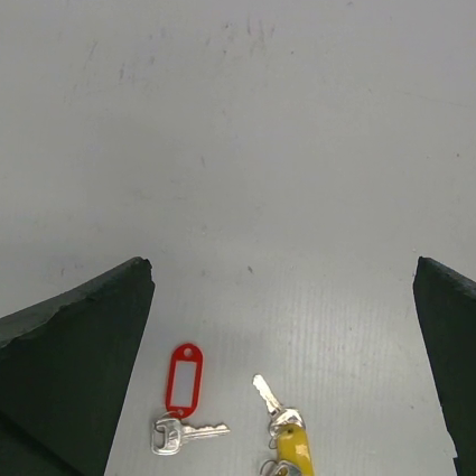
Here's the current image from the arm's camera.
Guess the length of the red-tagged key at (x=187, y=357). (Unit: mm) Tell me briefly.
Best guess, 50 mm.
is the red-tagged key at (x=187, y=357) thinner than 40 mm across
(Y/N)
Y
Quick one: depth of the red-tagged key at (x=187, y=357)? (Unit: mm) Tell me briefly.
Estimated at 310 mm.
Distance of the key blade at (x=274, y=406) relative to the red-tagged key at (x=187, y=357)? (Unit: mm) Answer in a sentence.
I'd say 72 mm.
